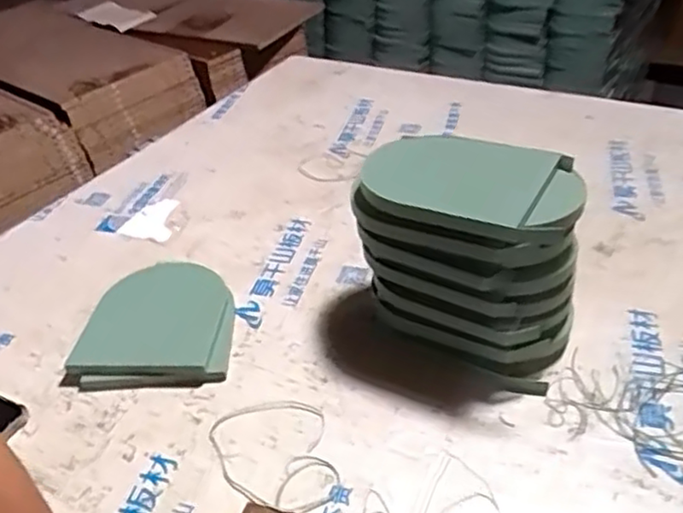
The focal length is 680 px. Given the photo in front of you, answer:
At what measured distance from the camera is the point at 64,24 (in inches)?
73.23

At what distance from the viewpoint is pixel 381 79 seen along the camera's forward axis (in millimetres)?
1219

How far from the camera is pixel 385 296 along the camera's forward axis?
2.296 ft

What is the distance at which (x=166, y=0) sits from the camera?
6.099 feet

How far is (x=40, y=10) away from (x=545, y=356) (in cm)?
178.4

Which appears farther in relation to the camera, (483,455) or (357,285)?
(357,285)

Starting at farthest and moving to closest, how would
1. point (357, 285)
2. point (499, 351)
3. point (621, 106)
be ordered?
point (621, 106) > point (357, 285) > point (499, 351)

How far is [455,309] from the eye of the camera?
0.64 m

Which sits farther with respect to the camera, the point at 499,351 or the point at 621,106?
the point at 621,106

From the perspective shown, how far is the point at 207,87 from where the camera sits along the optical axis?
1.65m

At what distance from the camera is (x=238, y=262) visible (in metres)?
0.86

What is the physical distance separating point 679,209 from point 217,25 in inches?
48.88

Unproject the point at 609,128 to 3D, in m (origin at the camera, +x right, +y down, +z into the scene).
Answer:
(0.407, -0.194, 1.028)

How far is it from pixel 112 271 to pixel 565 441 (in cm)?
57.7

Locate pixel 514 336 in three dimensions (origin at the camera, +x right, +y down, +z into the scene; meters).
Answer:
(0.162, 0.075, 0.632)

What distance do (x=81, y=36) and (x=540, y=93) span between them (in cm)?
128.8

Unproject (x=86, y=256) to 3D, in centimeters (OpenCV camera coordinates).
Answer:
(-33.7, -0.1, 89.4)

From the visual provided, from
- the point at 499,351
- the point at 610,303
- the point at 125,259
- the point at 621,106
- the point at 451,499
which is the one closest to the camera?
the point at 451,499

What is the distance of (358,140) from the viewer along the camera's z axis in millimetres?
1094

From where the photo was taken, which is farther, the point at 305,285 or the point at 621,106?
the point at 621,106

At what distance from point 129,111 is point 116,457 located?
3.740 feet

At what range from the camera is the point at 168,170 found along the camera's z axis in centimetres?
107.2

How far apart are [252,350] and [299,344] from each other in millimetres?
51
